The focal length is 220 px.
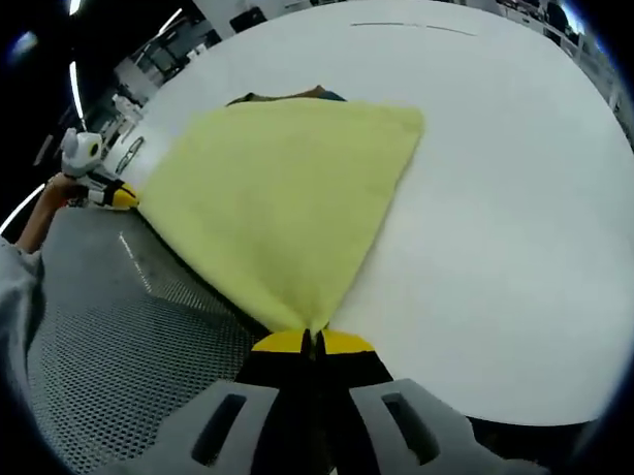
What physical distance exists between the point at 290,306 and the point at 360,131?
14.1 cm

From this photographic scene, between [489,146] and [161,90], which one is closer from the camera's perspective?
[489,146]

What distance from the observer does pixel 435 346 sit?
0.316 feet

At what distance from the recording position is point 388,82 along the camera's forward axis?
18.8 centimetres

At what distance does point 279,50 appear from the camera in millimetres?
352

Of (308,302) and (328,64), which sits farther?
(328,64)

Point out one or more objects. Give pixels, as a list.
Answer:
- grey perforated floor mat (111, 369)

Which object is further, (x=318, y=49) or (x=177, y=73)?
(x=177, y=73)

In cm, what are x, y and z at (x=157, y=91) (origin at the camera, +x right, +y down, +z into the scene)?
(-119.6, -109.7, 102.7)

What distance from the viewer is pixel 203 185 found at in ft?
0.658

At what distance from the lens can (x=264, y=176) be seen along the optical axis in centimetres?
17.2

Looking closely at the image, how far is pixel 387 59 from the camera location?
0.690 ft

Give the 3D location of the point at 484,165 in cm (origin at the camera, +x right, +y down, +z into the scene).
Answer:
(12.5, -5.3, 12.1)

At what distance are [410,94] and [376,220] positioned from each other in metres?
0.151

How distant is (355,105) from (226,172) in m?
0.140

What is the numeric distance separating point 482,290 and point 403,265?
5.3cm

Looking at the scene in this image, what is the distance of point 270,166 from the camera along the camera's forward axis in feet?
0.574

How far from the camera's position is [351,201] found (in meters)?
0.138
